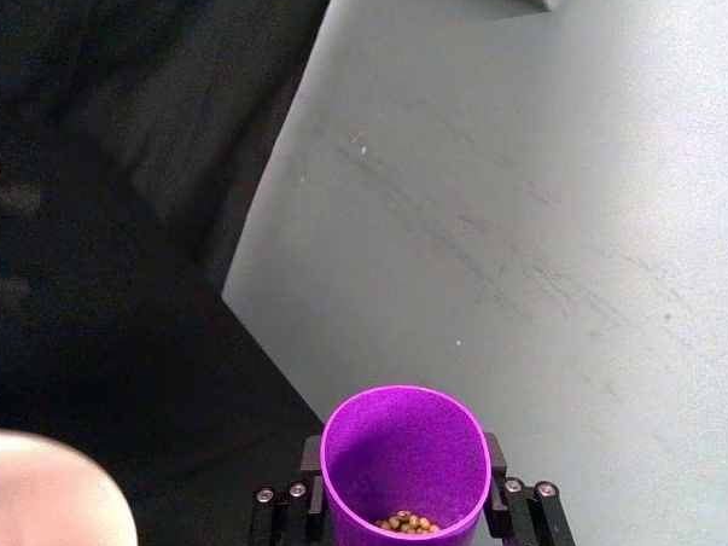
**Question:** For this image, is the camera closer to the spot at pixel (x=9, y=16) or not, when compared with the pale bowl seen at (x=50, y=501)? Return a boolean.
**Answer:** false

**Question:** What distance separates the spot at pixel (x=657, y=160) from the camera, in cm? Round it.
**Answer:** 56 cm

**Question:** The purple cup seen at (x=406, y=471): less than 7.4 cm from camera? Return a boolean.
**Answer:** false

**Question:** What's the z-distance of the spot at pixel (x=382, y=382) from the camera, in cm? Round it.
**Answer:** 79 cm

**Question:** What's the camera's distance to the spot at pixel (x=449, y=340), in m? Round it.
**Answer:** 0.72 m

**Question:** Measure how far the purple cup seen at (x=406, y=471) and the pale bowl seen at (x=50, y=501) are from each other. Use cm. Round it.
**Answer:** 20 cm

